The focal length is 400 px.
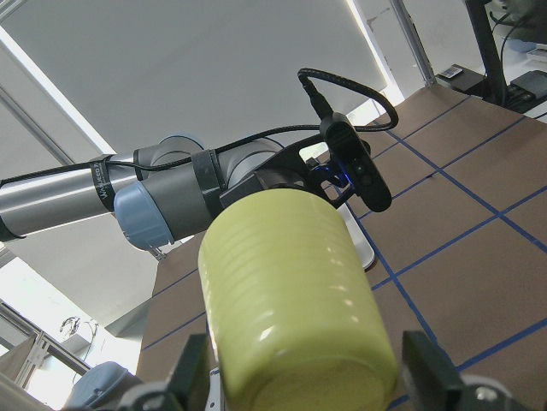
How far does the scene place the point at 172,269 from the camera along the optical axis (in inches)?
56.36

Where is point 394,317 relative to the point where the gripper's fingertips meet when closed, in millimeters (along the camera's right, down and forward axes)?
(210, 150, 581)

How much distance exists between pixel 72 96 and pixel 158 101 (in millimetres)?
455

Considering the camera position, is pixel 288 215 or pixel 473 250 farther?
pixel 473 250

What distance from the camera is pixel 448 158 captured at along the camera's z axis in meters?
1.01

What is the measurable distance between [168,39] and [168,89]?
0.848ft

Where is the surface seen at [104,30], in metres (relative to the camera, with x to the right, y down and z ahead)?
(-0.871, -0.893, 2.025)

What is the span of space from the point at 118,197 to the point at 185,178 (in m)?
0.07

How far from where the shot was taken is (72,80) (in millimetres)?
2117

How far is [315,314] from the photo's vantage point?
5.25 inches

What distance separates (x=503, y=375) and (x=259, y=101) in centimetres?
199.5

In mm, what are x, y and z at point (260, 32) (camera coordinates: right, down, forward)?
(-81, -929, 2143)

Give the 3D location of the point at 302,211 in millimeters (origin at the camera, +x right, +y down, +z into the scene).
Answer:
(12, 2, 174)

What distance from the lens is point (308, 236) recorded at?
0.16 meters

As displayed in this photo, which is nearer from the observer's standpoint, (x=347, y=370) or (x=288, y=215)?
(x=347, y=370)

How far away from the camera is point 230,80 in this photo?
223.9cm

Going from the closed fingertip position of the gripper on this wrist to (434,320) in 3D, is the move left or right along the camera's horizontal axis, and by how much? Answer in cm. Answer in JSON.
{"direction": "right", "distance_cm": 26.5}

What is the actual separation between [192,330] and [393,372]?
1014 mm

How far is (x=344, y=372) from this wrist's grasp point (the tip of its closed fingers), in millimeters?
30

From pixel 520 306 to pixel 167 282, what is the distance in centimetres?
107.1

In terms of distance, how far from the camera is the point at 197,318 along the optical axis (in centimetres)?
110.7

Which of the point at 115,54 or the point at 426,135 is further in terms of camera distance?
the point at 115,54

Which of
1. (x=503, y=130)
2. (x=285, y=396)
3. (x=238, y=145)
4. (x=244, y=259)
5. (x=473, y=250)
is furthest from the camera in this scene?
(x=503, y=130)

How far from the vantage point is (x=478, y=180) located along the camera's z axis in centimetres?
88.9

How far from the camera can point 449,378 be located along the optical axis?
114 millimetres

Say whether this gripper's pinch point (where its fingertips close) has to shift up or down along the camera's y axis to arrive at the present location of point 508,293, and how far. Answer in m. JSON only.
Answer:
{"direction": "down", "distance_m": 0.086}

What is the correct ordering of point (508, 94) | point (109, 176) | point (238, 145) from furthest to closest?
1. point (508, 94)
2. point (109, 176)
3. point (238, 145)
